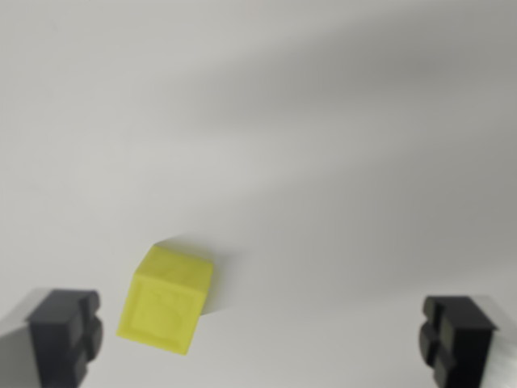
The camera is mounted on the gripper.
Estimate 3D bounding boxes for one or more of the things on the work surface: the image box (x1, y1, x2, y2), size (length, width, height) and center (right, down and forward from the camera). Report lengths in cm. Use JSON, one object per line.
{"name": "yellow cube", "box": [117, 246, 213, 355], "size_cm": [5.4, 5.4, 5.7], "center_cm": [-7.0, 8.0, 32.6]}

